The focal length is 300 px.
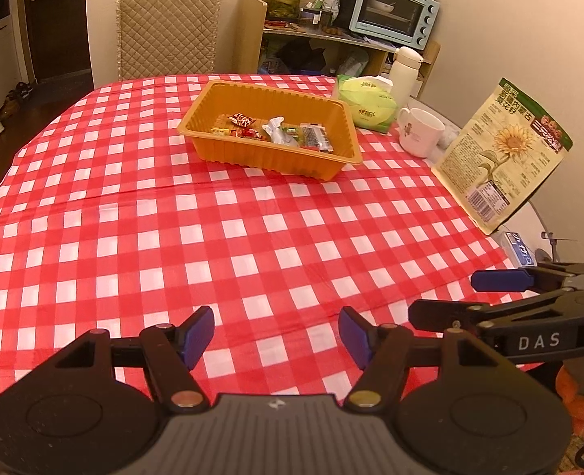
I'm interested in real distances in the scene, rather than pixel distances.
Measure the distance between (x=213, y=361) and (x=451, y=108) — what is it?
4.842 feet

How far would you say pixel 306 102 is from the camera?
1.782 ft

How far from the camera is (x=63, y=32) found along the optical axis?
1.74 m

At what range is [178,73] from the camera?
3.615 feet

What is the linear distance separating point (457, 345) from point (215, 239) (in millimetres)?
323

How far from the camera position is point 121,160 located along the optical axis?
42.2 cm

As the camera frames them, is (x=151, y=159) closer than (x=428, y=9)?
Yes

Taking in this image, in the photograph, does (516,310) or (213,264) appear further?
(213,264)

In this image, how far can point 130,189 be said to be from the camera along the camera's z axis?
38.8 centimetres

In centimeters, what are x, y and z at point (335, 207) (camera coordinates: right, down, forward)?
(6.5, -4.4, 44.4)

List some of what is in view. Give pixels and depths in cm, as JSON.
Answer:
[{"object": "orange tray", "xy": [337, 159], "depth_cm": 41.4}, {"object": "table", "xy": [203, 232], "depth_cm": 36.8}, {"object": "snacks", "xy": [272, 132], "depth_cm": 51.1}]

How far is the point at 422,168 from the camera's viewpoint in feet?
1.87

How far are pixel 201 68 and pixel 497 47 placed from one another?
1.29 meters

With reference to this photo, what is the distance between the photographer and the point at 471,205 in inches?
20.06

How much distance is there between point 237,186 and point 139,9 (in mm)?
1047

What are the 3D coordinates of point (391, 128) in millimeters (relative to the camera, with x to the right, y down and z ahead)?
(233, -251, 649)

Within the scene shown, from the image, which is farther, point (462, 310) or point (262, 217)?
point (262, 217)

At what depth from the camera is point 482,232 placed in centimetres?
48.9
